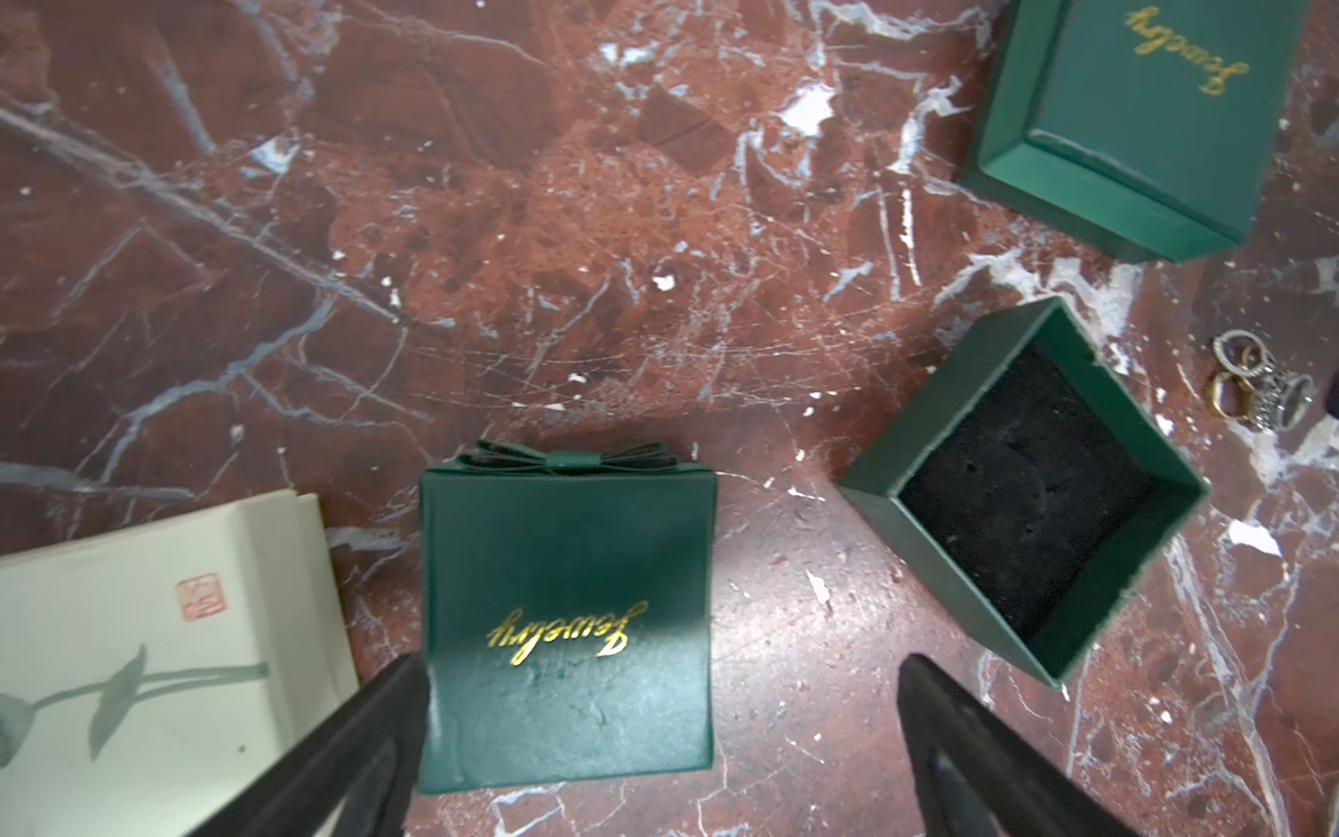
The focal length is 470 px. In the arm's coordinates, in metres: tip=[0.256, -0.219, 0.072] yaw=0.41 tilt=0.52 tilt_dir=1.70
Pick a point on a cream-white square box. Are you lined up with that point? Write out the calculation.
Cream-white square box: at (174, 640)
Going straight down, the gripper lands at: (643, 607)
Gap right in the image: about -0.108 m
Gap up in the image: about 0.004 m
Image right, in the arm's axes = (cos(yaw), sin(yaw)) = (cos(0.41), sin(0.41)) = (0.917, 0.399)
Image up, in the arm's axes = (-sin(yaw), cos(yaw)) = (-0.399, 0.917)
Move = gap right * image right + gap up * image up = -0.108 * (0.917, 0.399) + 0.004 * (-0.399, 0.917) = (-0.101, -0.039) m
Target = tip + move = (0.256, -0.219) + (-0.101, -0.039) = (0.155, -0.258) m
Length of the move = sqrt((-0.101)^2 + (-0.039)^2) = 0.108 m
Lined up (within 0.02 m)? 0.108 >= 0.02, so no
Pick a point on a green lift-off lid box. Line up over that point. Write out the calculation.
Green lift-off lid box: at (1020, 486)
Going straight down, the gripper lands at: (643, 607)
Gap right in the image: about 0.128 m
Gap up in the image: about 0.031 m
Image right, in the arm's axes = (cos(yaw), sin(yaw)) = (cos(0.41), sin(0.41)) = (0.917, 0.399)
Image up, in the arm's axes = (-sin(yaw), cos(yaw)) = (-0.399, 0.917)
Move = gap right * image right + gap up * image up = 0.128 * (0.917, 0.399) + 0.031 * (-0.399, 0.917) = (0.105, 0.079) m
Target = tip + move = (0.256, -0.219) + (0.105, 0.079) = (0.361, -0.140) m
Length of the move = sqrt(0.105^2 + 0.079^2) = 0.131 m
Lined up already (within 0.02 m)? 0.131 >= 0.02, so no
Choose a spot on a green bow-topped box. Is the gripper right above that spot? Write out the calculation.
Green bow-topped box: at (565, 542)
Going straight down, the gripper lands at: (643, 607)
Gap right in the image: about -0.022 m
Gap up in the image: about 0.018 m
Image right, in the arm's axes = (cos(yaw), sin(yaw)) = (cos(0.41), sin(0.41)) = (0.917, 0.399)
Image up, in the arm's axes = (-sin(yaw), cos(yaw)) = (-0.399, 0.917)
Move = gap right * image right + gap up * image up = -0.022 * (0.917, 0.399) + 0.018 * (-0.399, 0.917) = (-0.027, 0.008) m
Target = tip + move = (0.256, -0.219) + (-0.027, 0.008) = (0.229, -0.211) m
Length of the move = sqrt((-0.027)^2 + 0.008^2) = 0.028 m
Lined up (within 0.02 m)? 0.028 >= 0.02, so no
